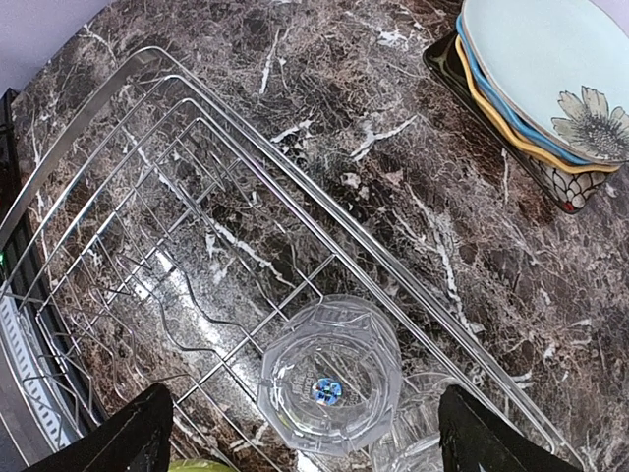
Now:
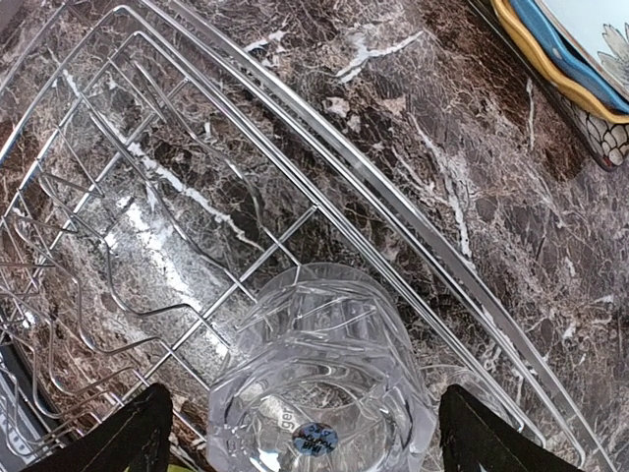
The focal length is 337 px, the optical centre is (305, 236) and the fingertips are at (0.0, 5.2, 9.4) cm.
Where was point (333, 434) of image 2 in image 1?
[338, 387]
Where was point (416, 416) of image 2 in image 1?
[390, 376]
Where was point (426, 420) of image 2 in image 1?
[396, 378]
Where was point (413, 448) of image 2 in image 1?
[387, 399]
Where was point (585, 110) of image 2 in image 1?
[552, 165]
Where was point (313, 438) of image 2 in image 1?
[325, 390]
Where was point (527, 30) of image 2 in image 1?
[493, 109]
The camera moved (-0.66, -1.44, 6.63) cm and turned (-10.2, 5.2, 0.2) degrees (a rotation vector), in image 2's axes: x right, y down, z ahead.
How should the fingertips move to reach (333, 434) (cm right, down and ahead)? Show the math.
Same point in image 1: (338, 387)
Lens distortion: noticeable, but triangulation still works here
With the camera's turn undone = (338, 387) rotated by (10.2, -5.2, -0.2) degrees = (307, 319)
Parallax in y = 319 - 434 = -115 px
Pixels from centre = 319 - 236 = 83 px
Depth = (focal length * move down - pixels from centre * move ahead) / parallax = (337 * (-1.44) - 83 * 6.63) / (-115) = (-485.28 - 550.29) / (-115) = -1035.57 / (-115) = 9.0 cm
Right of the camera ≈ 0.9 cm
Down from the camera ≈ 6.0 cm
From the fingertips = (right, down, depth) - fingertips = (0.9, 6.0, 9.0) - (0.0, 5.2, 9.4) = (0.9, 0.8, -0.4) cm
If I closed now, would that point be between the fingertips? yes
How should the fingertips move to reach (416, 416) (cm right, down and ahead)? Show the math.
Same point in image 1: (390, 376)
Lens distortion: too large to triangulate
Estimated depth ≈ 8.0 cm
Right of the camera ≈ 3.0 cm
Down from the camera ≈ 4.9 cm
From the fingertips = (right, down, depth) - fingertips = (3.0, 4.9, 8.0) - (0.0, 5.2, 9.4) = (3.0, -0.3, -1.4) cm
If I closed now, would that point be between the fingertips? maybe
